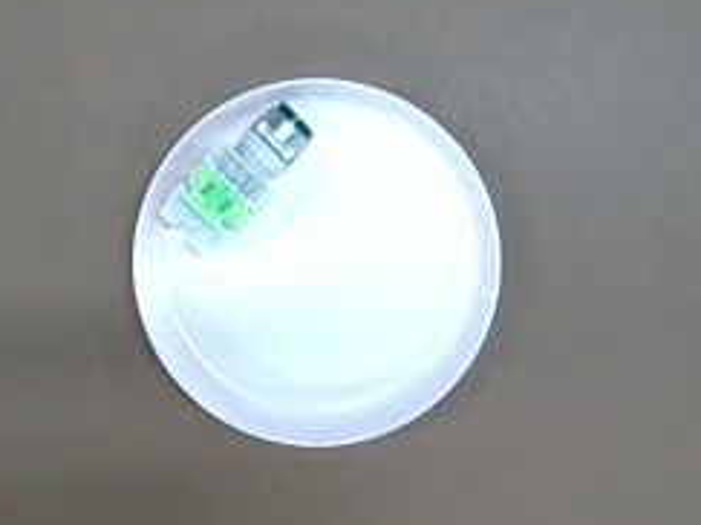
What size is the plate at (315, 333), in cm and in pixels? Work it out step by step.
Actual span: about 18.5 cm
Opposite edges: (317, 79), (317, 445)
Apparent span = 445 - 79 = 366 px
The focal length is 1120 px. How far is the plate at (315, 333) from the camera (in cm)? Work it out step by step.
Depth = focal length * actual span / apparent span = 1120 * 18.5 / 366 = 56.6 cm
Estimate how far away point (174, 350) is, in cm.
57.3
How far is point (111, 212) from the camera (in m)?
0.576
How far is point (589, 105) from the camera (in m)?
0.564
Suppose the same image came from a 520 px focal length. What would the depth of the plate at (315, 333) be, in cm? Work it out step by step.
Depth = focal length * actual span / apparent span = 520 * 18.5 / 366 = 26.3 cm
